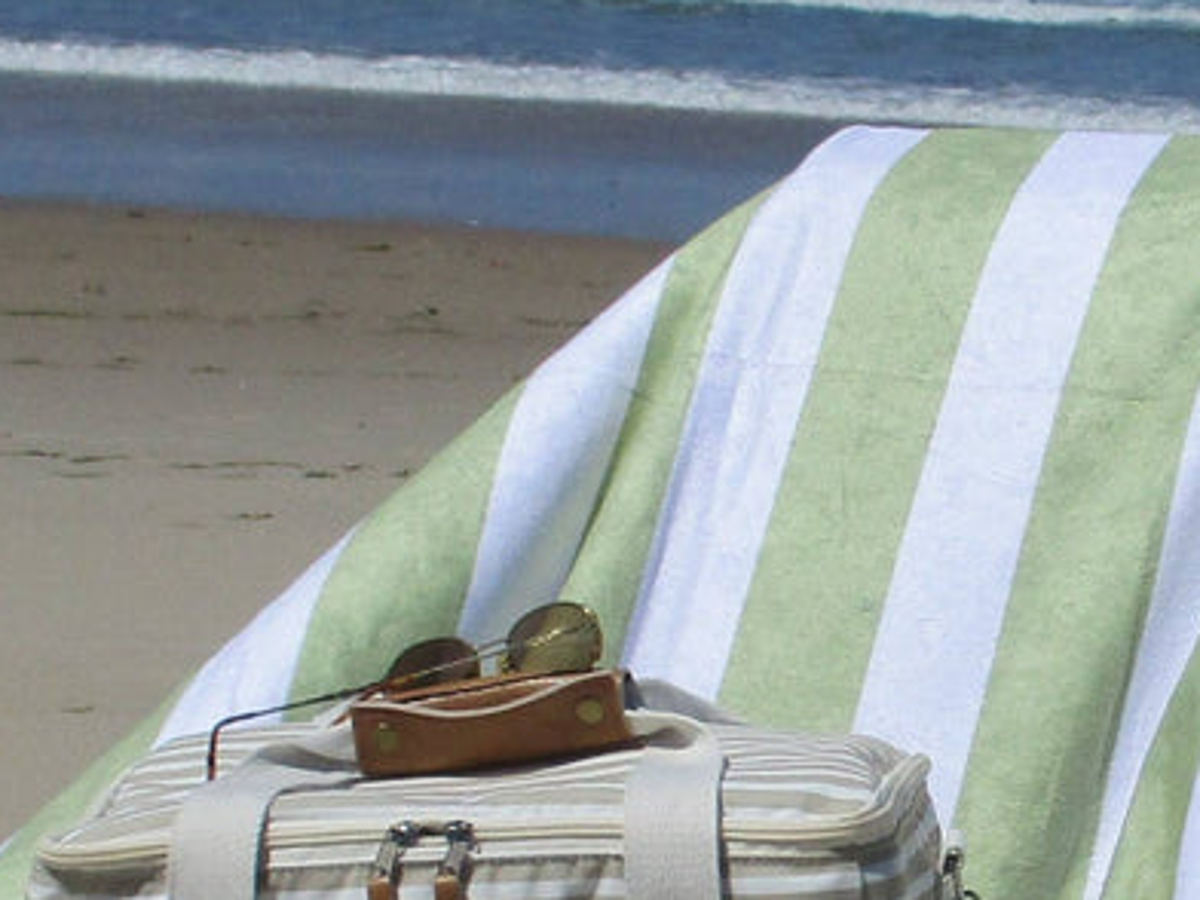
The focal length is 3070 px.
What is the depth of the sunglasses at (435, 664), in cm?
269.5
